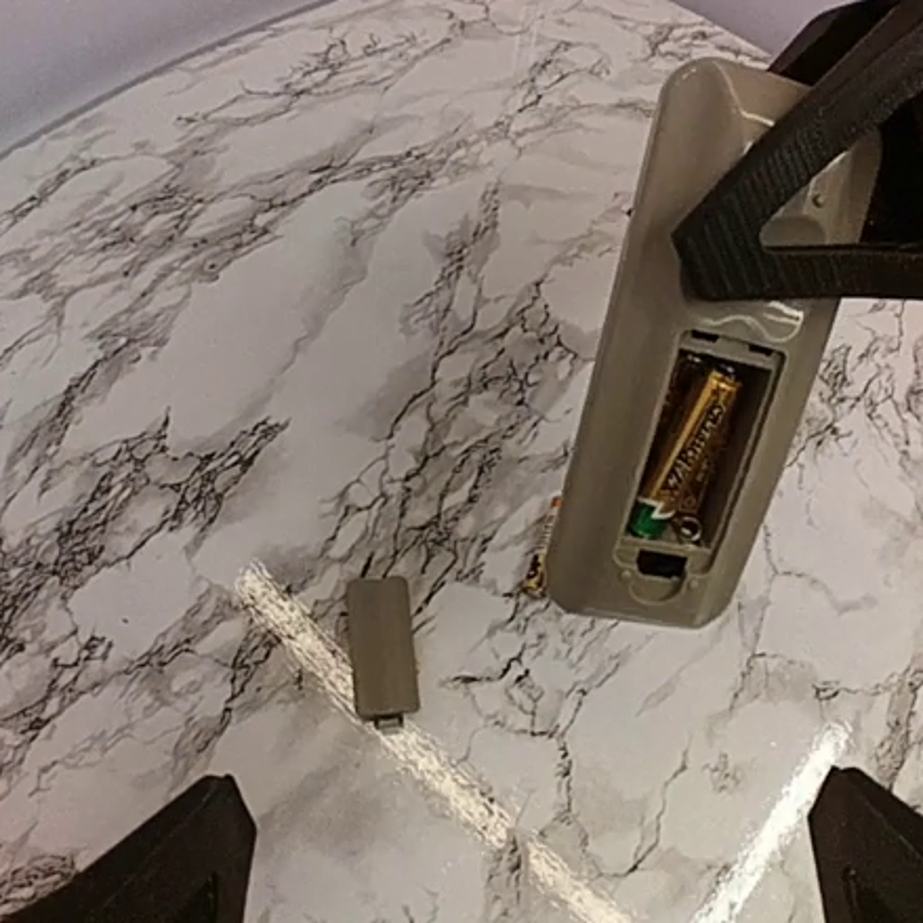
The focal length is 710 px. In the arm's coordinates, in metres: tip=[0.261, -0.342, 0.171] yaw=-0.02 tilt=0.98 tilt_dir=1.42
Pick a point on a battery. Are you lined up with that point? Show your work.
Battery: at (694, 434)
Going straight down, the gripper lands at: (450, 836)
Offset right in the picture: about 0.039 m
Offset up in the picture: about 0.079 m
Picture right, in the arm's axes = (cos(yaw), sin(yaw)) = (cos(-0.02), sin(-0.02)) = (1.000, -0.020)
Picture up, in the arm's axes = (-sin(yaw), cos(yaw)) = (0.020, 1.000)
Move = offset right * picture right + offset up * picture up = 0.039 * (1.000, -0.020) + 0.079 * (0.020, 1.000) = (0.041, 0.078) m
Target = tip + move = (0.261, -0.342) + (0.041, 0.078) = (0.302, -0.264) m
Distance to move = sqrt(0.041^2 + 0.078^2) = 0.088 m
Lined up (within 0.02 m)? 0.088 >= 0.02, so no
